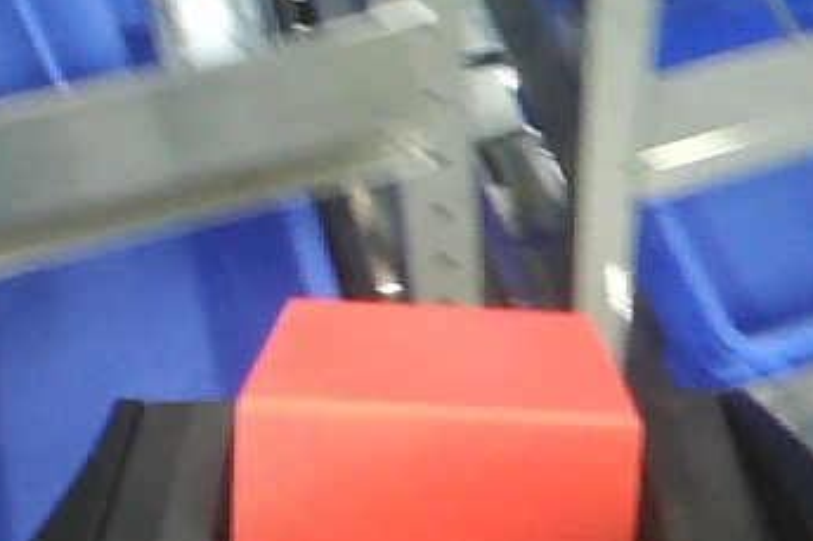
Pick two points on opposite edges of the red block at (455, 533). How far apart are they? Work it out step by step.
Physical span ≈ 3.2 cm
Edges: (235, 533), (634, 533)
Span in pixels = 634 - 235 = 399 px
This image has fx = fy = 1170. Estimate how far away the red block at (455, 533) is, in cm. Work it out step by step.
Depth = focal length * physical span / span in pixels = 1170 * 3.2 / 399 = 9.4 cm
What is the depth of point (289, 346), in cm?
10.6
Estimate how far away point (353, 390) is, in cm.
9.6
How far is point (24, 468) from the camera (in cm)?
90.6
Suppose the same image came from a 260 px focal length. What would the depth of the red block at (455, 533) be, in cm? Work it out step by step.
Depth = focal length * physical span / span in pixels = 260 * 3.2 / 399 = 2.1 cm
